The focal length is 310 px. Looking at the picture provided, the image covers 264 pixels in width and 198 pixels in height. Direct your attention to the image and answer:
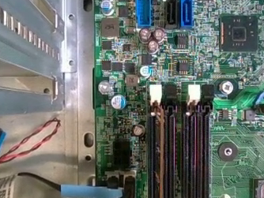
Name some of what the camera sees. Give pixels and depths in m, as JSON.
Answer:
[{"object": "ram", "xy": [158, 154], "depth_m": 0.175}]

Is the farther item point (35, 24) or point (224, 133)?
point (224, 133)

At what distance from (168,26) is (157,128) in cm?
6.0

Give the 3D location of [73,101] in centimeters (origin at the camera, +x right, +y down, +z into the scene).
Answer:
(-3.7, 0.2, 19.7)

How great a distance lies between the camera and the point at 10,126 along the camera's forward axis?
0.639 ft

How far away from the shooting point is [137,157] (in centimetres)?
18.5

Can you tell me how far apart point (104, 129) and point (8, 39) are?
3.79 inches

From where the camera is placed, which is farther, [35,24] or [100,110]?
[100,110]

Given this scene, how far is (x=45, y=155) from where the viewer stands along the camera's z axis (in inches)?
7.70

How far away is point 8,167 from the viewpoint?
0.633 feet

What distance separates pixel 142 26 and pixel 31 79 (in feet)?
0.24

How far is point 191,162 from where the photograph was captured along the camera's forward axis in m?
0.18

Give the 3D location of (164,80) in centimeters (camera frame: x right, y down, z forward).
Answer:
(1.9, -1.1, 18.8)

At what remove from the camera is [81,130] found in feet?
0.64

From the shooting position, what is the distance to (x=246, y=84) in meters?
0.19

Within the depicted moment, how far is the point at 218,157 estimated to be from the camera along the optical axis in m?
0.19

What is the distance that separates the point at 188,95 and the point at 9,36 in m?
0.10
